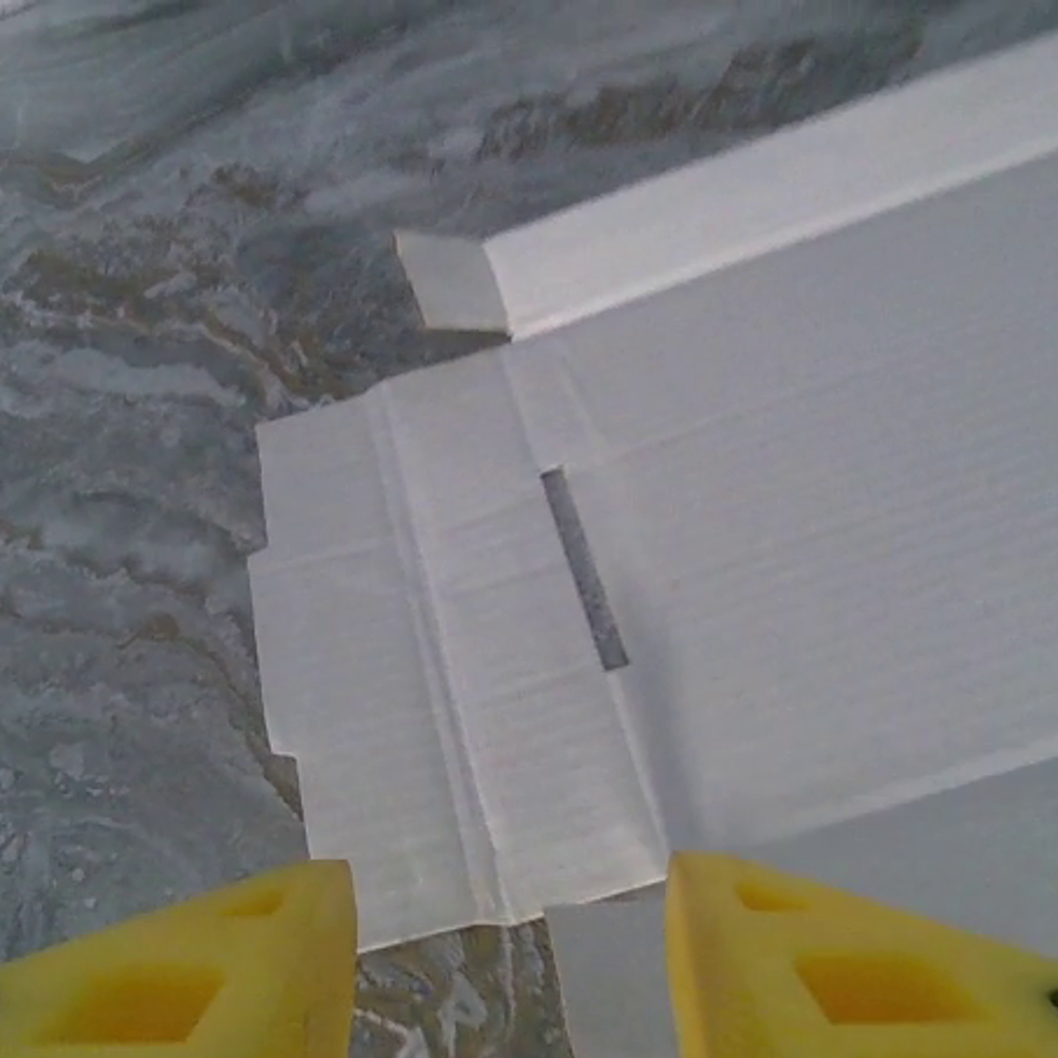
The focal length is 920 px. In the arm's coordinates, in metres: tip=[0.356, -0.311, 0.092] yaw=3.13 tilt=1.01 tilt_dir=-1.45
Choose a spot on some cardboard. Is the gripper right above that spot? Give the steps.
Cardboard: at (881, 449)
Going straight down, the gripper lands at: (592, 992)
Gap right in the picture ≈ 0.066 m
Gap up in the picture ≈ 0.101 m
Picture right, in the arm's axes = (cos(yaw), sin(yaw)) = (cos(3.13), sin(3.13)) = (-1.000, 0.012)
Picture up, in the arm's axes = (-sin(yaw), cos(yaw)) = (-0.012, -1.000)
Move = gap right × picture right + gap up × picture up = 0.066 × (-1.000, 0.012) + 0.101 × (-0.012, -1.000) = (-0.067, -0.100) m
New position = tip + move = (0.356, -0.311) + (-0.067, -0.100) = (0.289, -0.411) m
Distance to move = √((-0.067)² + (-0.100)²) = 0.120 m
Lined up (within 0.02 m)? 0.120 ≥ 0.02, so no
